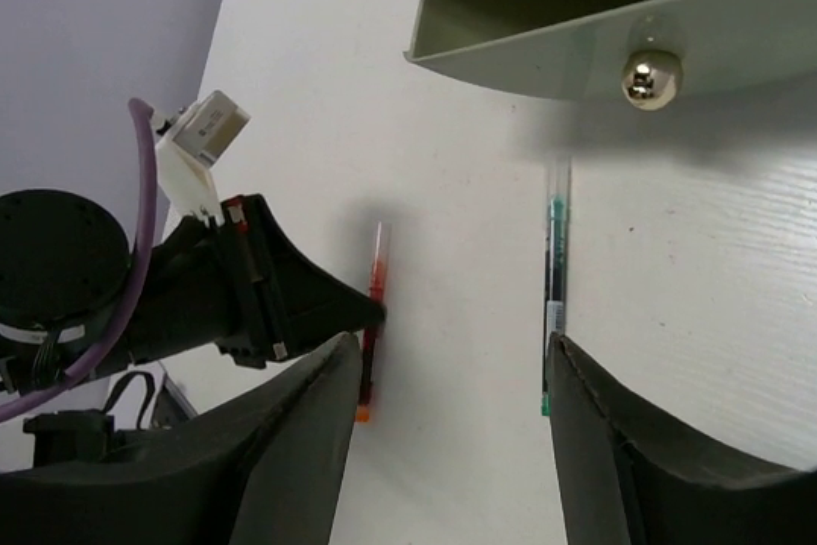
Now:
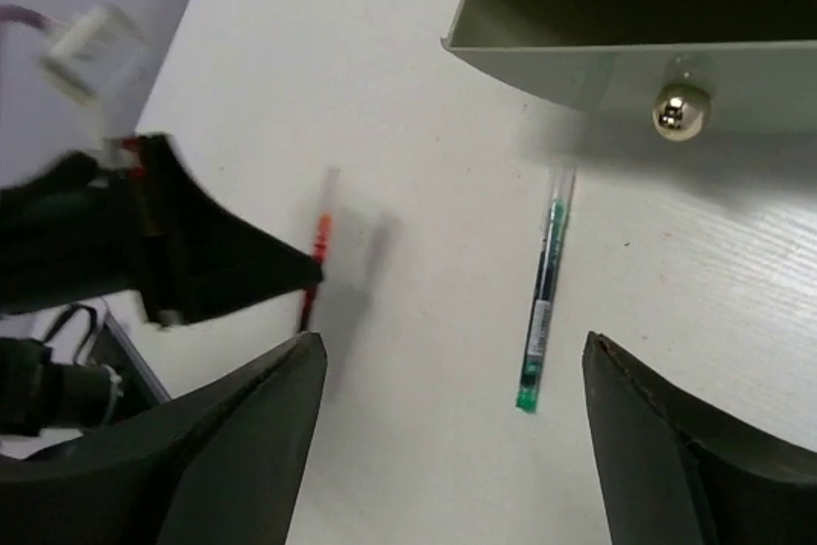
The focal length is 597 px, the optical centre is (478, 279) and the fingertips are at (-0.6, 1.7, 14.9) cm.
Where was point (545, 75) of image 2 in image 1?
[511, 67]
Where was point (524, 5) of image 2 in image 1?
[484, 2]
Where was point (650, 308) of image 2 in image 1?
[664, 293]
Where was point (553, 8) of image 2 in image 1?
out of view
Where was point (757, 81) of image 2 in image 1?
[723, 29]
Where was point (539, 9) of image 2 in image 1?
[500, 4]
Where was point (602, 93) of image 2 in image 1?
[585, 78]
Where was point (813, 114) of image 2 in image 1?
[795, 53]
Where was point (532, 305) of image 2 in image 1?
[544, 307]
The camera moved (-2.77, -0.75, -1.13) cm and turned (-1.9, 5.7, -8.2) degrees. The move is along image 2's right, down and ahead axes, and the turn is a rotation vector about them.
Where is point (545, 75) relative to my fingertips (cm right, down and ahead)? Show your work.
Same point in image 1: (511, 67)
Lens distortion: small
Without the rotation = (511, 67) rotated by (1.9, -5.7, 8.2) degrees = (483, 48)
Shift in x = 483 - 545 = -62 px
Pixels from centre = 483 - 478 = 5 px
Depth = (focal length * move right - pixels from centre * move ahead) / shift = (597 * (-2.77) - 5 * (-1.13)) / (-62) = (-1653.69 - (-5.65)) / (-62) = -1648.04 / (-62) = 26.6 cm
Right of the camera = (x - centre x) * depth / focal length = (545 - 478) * 26.6 / 597 = 3.0 cm
Down from the camera = (y - centre y) * depth / focal length = (75 - 279) * 26.6 / 597 = -9.1 cm
From the fingertips = (right, down, depth) - fingertips = (3.0, -9.1, 26.6) - (-0.6, 1.7, 14.9) = (3.6, -10.8, 11.7) cm
If I closed now, would that point be between the fingertips? no
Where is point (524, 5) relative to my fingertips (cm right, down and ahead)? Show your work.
Same point in image 1: (484, 2)
Lens distortion: small
Without the rotation = (484, 2) rotated by (1.9, -5.7, 8.2) degrees = (466, -23)
Shift in x = 466 - 524 = -58 px
Pixels from centre = 466 - 478 = -12 px
Depth = (focal length * move right - pixels from centre * move ahead) / shift = (597 * (-2.77) - (-12) * (-1.13)) / (-58) = (-1653.69 - 13.56) / (-58) = -1667.25 / (-58) = 28.7 cm
Right of the camera = (x - centre x) * depth / focal length = (524 - 478) * 28.7 / 597 = 2.2 cm
Down from the camera = (y - centre y) * depth / focal length = (5 - 279) * 28.7 / 597 = -13.2 cm
From the fingertips = (right, down, depth) - fingertips = (2.2, -13.2, 28.7) - (-0.6, 1.7, 14.9) = (2.8, -14.9, 13.8) cm
If I closed now, would that point be between the fingertips? no
